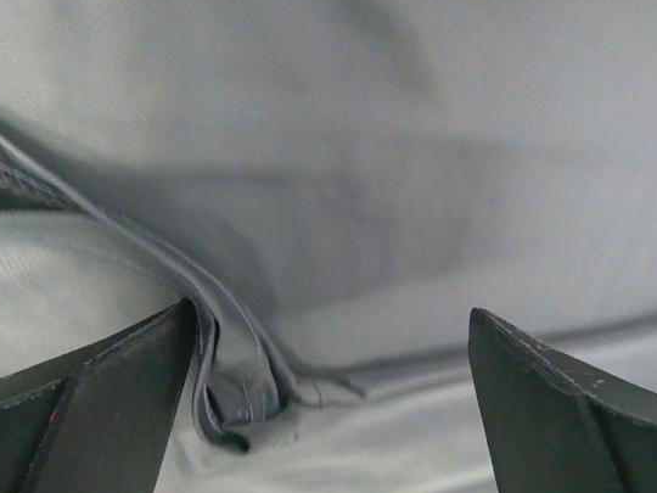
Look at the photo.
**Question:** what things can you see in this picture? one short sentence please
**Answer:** a piece of grey fabric with a folded, seamed edge, and two dark gripper fingers at the bottom.

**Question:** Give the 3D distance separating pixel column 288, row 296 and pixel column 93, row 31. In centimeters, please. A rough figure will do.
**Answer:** 9 cm

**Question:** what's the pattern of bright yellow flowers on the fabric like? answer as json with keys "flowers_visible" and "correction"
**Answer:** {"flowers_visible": false, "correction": "the fabric is plain grey, with no yellow flowers on it"}

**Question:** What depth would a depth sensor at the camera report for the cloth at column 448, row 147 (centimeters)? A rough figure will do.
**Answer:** 15 cm

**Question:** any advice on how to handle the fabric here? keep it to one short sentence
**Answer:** pinch it gently at the raised fold between the two fingers, then lift slowly so it doesn't slip or snag.

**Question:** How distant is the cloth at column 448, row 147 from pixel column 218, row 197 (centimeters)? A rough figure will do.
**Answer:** 7 cm

